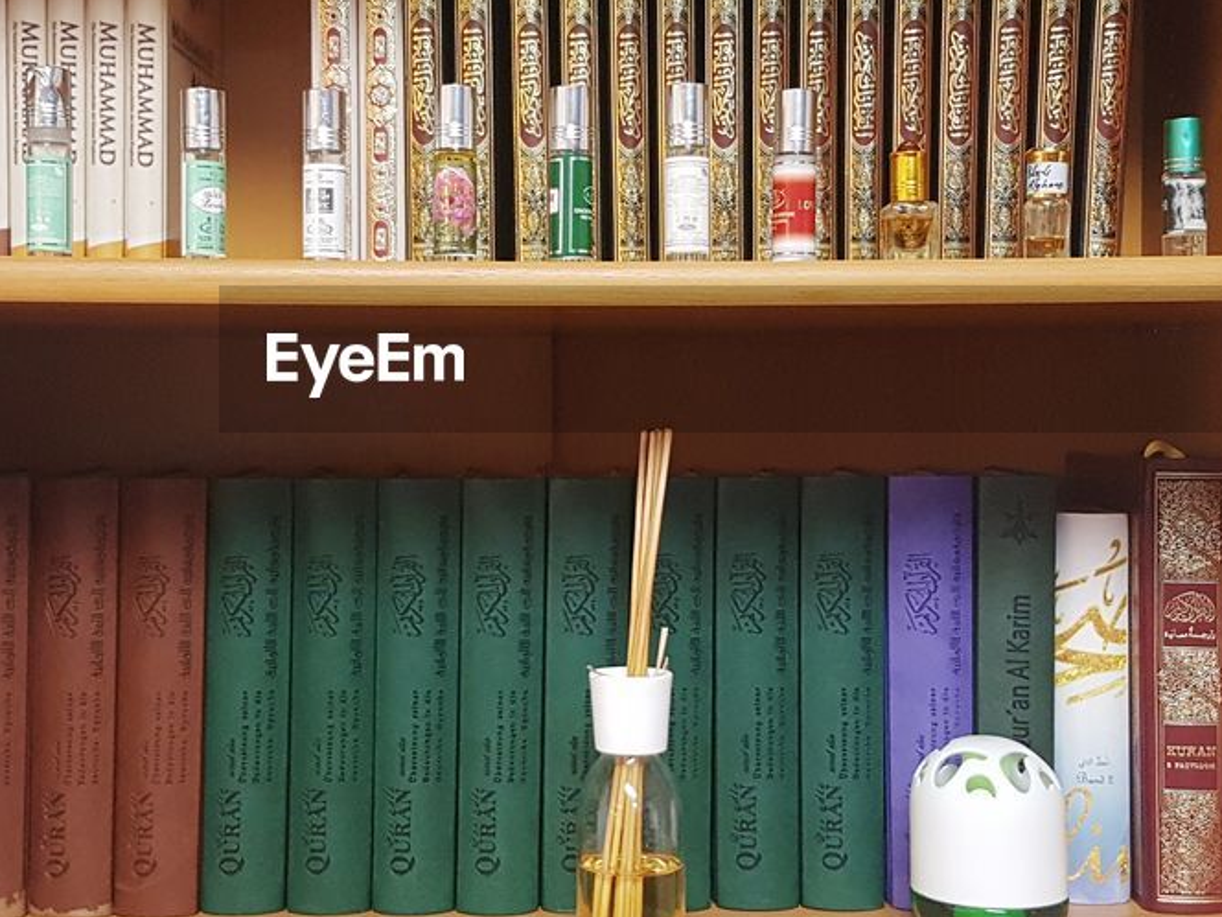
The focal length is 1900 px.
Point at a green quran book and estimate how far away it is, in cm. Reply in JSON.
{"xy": [499, 696], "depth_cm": 86.9}
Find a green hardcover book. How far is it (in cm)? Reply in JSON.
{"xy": [245, 696], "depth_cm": 87.0}
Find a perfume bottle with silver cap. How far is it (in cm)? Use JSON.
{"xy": [48, 161], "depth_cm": 82.4}
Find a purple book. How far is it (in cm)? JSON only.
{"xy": [926, 639], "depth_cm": 87.5}
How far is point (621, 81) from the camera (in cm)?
85.9
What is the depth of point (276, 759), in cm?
87.2
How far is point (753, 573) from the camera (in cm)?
87.2
